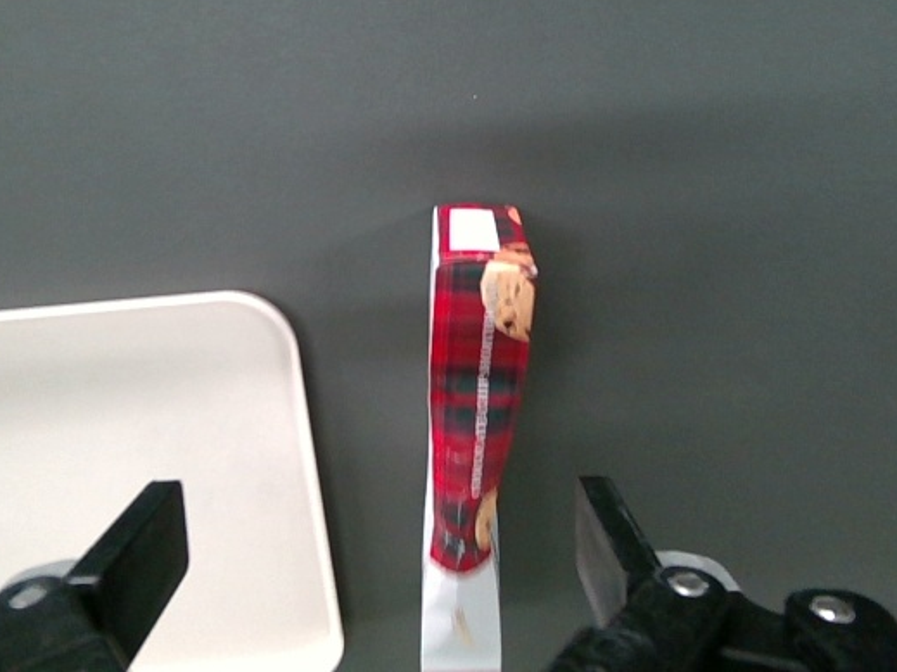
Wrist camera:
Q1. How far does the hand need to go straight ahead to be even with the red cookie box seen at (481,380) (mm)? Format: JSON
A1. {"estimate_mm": 109}

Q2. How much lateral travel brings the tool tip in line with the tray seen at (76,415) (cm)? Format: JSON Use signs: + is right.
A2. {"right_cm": -17.1}

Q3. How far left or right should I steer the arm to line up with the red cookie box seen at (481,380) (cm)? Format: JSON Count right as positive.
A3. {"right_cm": 3.6}

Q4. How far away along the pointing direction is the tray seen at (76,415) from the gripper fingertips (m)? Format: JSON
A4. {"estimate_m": 0.184}

